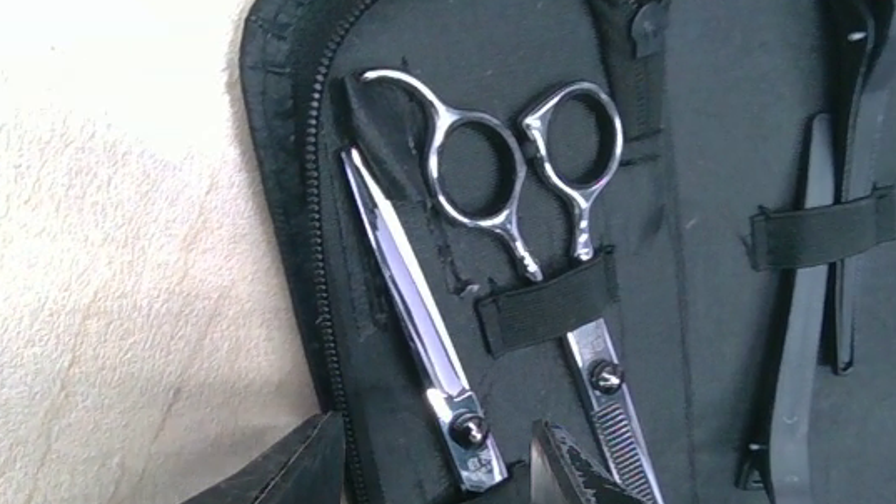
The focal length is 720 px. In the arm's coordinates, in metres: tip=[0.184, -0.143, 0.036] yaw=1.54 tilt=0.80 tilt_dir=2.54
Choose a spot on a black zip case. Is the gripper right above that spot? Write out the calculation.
Black zip case: pixel (765, 25)
Where the gripper would land: (393, 403)
Gap right in the picture ≈ 0.103 m
Gap up in the picture ≈ 0.092 m
Picture right, in the arm's axes = (cos(yaw), sin(yaw)) = (cos(1.54), sin(1.54)) = (0.031, 1.000)
Picture up, in the arm's axes = (-sin(yaw), cos(yaw)) = (-1.000, 0.031)
Move = gap right * picture right + gap up * picture up = 0.103 * (0.031, 1.000) + 0.092 * (-1.000, 0.031) = (-0.089, 0.106) m
New position = tip + move = (0.184, -0.143) + (-0.089, 0.106) = (0.095, -0.037) m
Length of the move = sqrt((-0.089)^2 + 0.106^2) = 0.138 m
Lined up (within 0.02 m)? 0.138 >= 0.02, so no
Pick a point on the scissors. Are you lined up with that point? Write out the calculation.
Scissors: pixel (479, 466)
Where the gripper would land: (393, 403)
Gap right in the picture ≈ 0.022 m
Gap up in the picture ≈ -0.018 m
Picture right, in the arm's axes = (cos(yaw), sin(yaw)) = (cos(1.54), sin(1.54)) = (0.031, 1.000)
Picture up, in the arm's axes = (-sin(yaw), cos(yaw)) = (-1.000, 0.031)
Move = gap right * picture right + gap up * picture up = 0.022 * (0.031, 1.000) + (-0.018) * (-1.000, 0.031) = (0.019, 0.021) m
New position = tip + move = (0.184, -0.143) + (0.019, 0.021) = (0.203, -0.122) m
Length of the move = sqrt(0.019^2 + 0.021^2) = 0.028 m
Lined up (within 0.02 m)? 0.028 >= 0.02, so no
